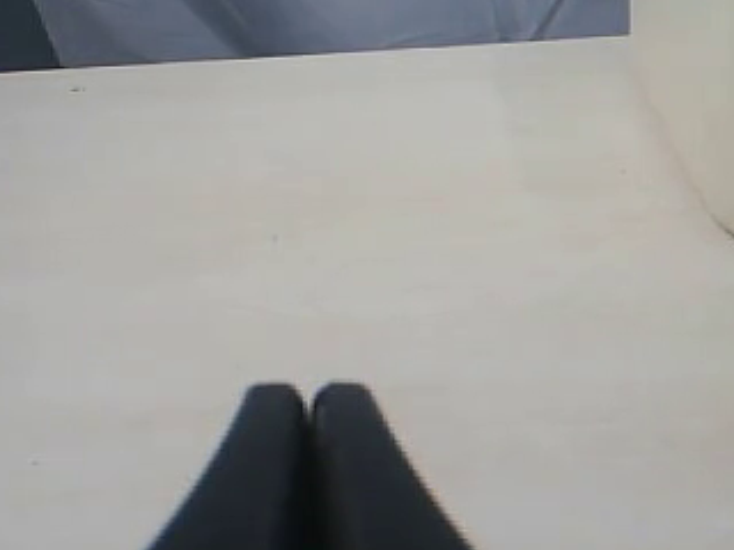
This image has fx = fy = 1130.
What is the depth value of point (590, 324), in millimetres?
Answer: 451 millimetres
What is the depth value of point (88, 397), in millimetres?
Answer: 429 millimetres
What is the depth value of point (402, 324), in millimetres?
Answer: 456 millimetres
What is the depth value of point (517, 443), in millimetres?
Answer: 400 millimetres
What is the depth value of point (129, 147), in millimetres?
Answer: 594 millimetres
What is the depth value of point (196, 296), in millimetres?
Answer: 478 millimetres
